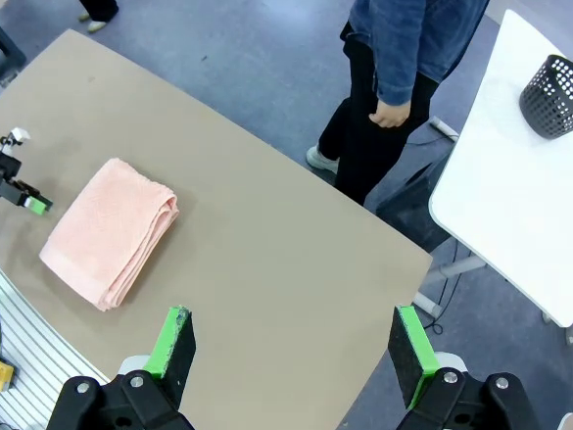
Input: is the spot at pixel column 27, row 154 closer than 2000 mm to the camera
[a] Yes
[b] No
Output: a
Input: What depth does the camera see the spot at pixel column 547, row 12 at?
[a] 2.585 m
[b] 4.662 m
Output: a
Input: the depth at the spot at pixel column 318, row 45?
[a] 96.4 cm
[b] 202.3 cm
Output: b
